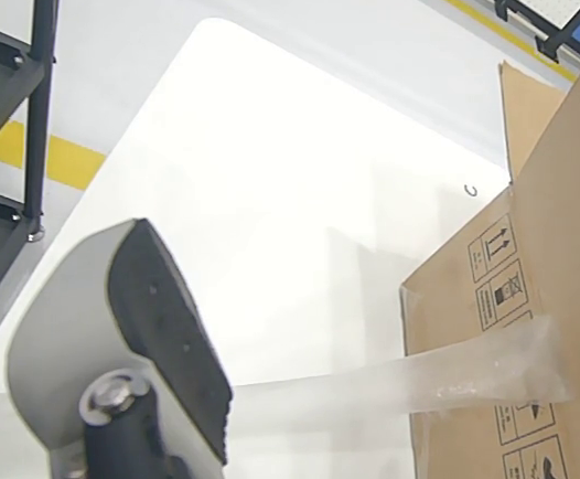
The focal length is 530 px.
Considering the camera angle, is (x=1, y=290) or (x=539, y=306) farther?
(x=1, y=290)

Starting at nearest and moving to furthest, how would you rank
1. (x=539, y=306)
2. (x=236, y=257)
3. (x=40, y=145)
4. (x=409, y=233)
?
(x=539, y=306)
(x=236, y=257)
(x=409, y=233)
(x=40, y=145)

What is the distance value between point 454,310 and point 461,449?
0.326 feet

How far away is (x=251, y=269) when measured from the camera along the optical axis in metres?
0.432

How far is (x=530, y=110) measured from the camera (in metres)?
0.393

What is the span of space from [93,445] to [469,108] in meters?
1.934

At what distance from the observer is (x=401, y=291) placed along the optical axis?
1.555ft

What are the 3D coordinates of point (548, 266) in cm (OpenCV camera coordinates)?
(15.0, 1.6, 28.7)

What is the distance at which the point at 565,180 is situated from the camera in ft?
0.906

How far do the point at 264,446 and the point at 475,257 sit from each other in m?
0.198

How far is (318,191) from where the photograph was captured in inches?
19.70

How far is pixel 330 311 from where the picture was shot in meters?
0.436

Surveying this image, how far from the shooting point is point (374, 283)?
468 millimetres

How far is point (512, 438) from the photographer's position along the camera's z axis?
296mm

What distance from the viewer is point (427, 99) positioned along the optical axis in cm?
174.9

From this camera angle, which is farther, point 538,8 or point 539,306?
point 538,8

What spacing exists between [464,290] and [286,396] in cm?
14.9

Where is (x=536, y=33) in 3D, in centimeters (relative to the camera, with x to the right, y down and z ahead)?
(118.3, -102.1, 238.3)

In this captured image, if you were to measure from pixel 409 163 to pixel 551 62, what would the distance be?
221.1cm

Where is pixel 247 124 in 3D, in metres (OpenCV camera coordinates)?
(-0.038, -0.107, 0.512)

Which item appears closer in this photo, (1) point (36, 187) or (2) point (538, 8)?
(1) point (36, 187)

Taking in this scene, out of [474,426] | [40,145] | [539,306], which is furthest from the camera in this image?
[40,145]

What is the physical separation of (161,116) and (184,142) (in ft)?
0.100
